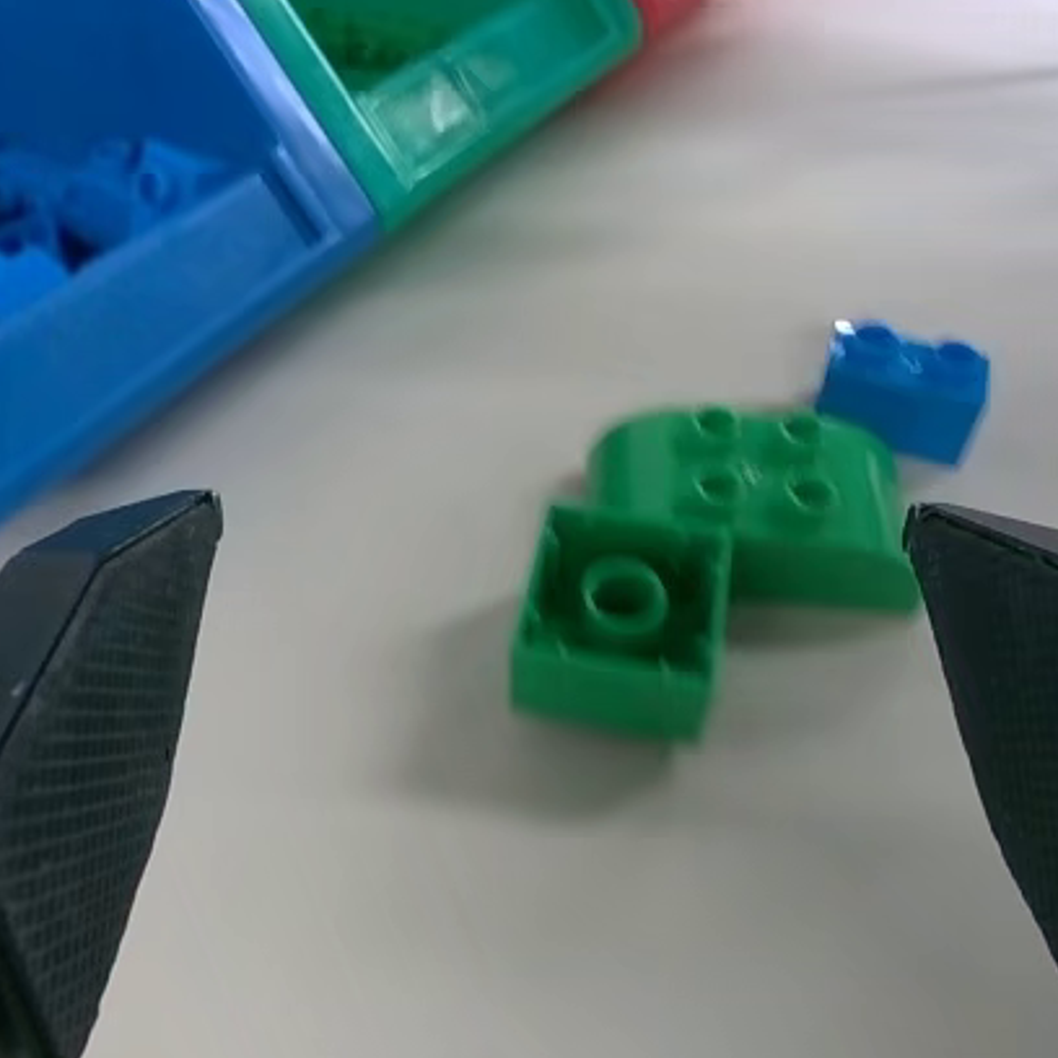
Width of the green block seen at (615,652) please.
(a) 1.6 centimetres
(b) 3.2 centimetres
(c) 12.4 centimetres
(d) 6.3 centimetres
(b)
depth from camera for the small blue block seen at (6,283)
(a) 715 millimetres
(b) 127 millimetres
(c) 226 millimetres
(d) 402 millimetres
(c)
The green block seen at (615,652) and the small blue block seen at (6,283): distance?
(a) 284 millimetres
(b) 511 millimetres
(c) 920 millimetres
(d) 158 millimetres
(d)
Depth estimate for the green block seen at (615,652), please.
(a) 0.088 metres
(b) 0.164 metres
(b)
